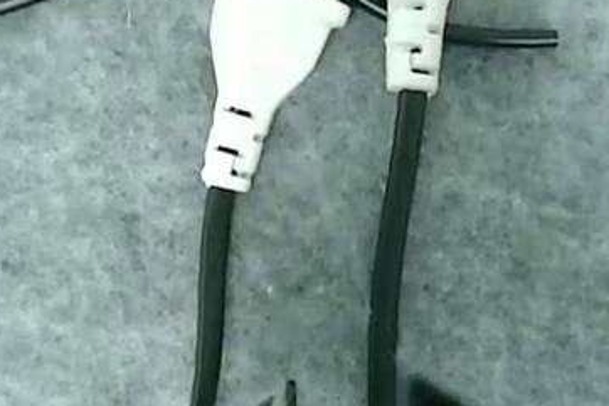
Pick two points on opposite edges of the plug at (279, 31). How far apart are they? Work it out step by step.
Actual size ~ 1.8 cm
Opposite edges: (210, 29), (330, 33)
Size in pixels = sqrt((330 - 210)**2 + (33 - 29)**2) = 120 px
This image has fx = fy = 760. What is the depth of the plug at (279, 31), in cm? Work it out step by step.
Distance from the camera = focal length * actual size / size in pixels = 760 * 1.8 / 120 = 11.4 cm
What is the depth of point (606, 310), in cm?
12.4
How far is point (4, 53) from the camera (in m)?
0.120
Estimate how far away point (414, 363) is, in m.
0.124
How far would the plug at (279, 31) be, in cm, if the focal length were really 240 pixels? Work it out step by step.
Distance from the camera = focal length * actual size / size in pixels = 240 * 1.8 / 120 = 3.6 cm
